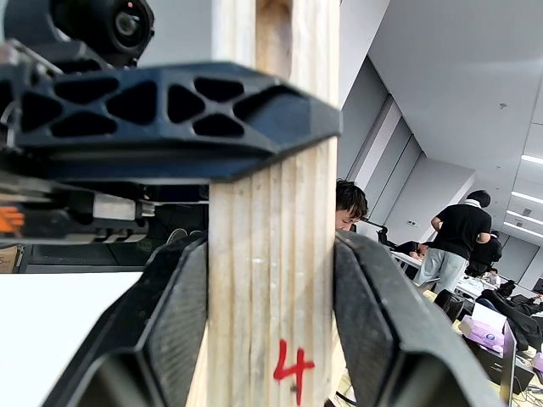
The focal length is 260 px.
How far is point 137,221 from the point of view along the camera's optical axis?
11.4 cm

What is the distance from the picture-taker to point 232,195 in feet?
0.268

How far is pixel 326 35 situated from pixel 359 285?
3.02 inches

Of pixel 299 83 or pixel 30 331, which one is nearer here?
pixel 299 83

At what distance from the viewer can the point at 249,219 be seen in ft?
0.270

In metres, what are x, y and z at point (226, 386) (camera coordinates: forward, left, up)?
(0.086, 0.015, -0.056)

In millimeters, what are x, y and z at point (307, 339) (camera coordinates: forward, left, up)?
(85, -12, -40)

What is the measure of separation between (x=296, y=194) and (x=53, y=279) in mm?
581

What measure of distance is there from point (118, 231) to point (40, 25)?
0.090 meters

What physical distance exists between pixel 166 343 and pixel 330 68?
9.0cm

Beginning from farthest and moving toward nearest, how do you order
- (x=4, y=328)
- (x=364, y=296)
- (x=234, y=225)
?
(x=4, y=328) > (x=234, y=225) > (x=364, y=296)

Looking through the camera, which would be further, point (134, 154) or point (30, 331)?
point (30, 331)

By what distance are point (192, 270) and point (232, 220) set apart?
19 mm

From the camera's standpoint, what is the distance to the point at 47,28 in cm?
10.0

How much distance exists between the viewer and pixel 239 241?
0.082 meters

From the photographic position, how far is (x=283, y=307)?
8.4 centimetres

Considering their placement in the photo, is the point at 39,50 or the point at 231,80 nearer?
the point at 231,80

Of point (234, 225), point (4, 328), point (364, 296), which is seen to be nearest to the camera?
point (364, 296)

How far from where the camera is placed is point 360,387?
0.064 m

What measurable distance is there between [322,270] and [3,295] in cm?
54.7

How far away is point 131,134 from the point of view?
6.2 cm

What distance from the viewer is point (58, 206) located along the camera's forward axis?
82 mm

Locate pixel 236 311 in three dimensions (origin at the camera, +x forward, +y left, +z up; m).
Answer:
(0.084, 0.011, -0.030)
